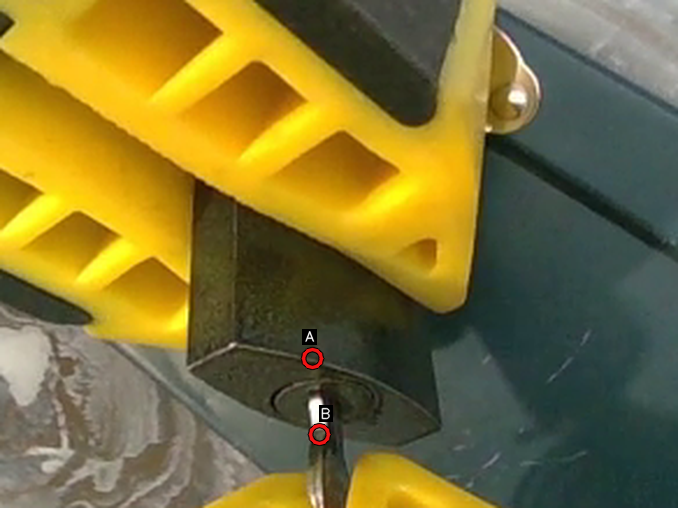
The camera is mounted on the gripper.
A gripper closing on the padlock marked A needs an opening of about 0.7 inches.
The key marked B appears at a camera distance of 3.6 inches.
